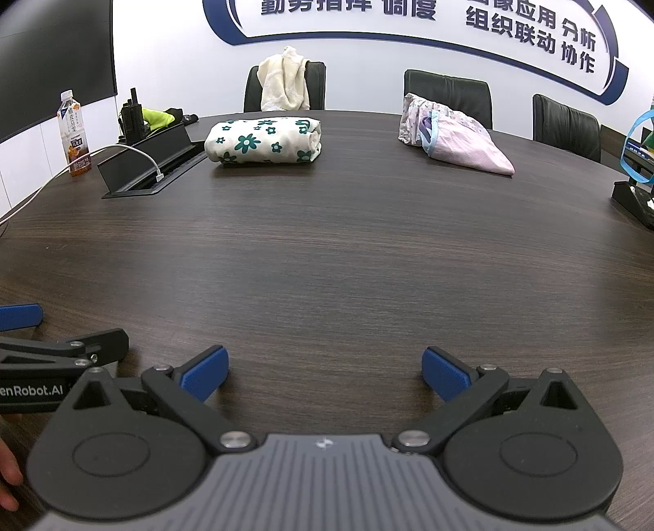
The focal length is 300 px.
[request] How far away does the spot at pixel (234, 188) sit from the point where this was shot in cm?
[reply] 35.0 centimeters from the camera.
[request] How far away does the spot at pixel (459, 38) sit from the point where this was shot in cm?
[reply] 171.8 centimeters from the camera.
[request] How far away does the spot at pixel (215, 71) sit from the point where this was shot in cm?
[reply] 211.6 centimeters from the camera.
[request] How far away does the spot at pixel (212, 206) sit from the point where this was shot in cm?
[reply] 31.2 centimeters from the camera.
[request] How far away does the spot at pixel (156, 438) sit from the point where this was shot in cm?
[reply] 5.0 centimeters from the camera.
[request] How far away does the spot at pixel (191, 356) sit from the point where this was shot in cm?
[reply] 15.8 centimeters from the camera.
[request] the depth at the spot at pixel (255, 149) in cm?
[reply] It's roughly 38.9 centimeters from the lens.
